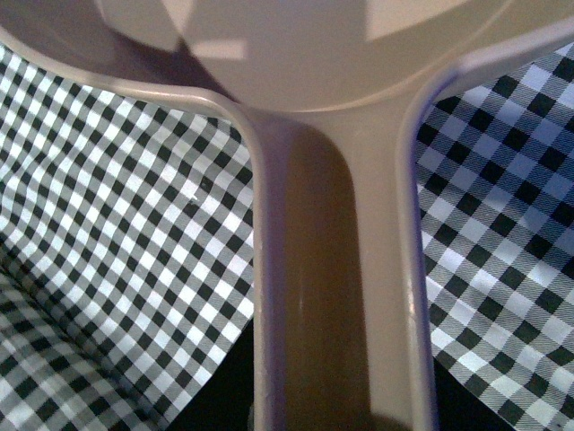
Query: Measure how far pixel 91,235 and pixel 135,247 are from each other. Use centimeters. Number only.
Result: 4.5
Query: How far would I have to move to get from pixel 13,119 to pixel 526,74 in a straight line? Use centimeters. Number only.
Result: 38.9
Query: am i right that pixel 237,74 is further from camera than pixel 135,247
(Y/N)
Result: N.
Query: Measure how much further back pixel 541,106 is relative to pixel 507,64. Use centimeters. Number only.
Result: 12.2
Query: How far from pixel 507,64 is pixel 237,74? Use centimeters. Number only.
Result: 10.5
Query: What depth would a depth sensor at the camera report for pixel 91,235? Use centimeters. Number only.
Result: 28.5
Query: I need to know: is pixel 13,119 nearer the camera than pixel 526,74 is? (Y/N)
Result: N.
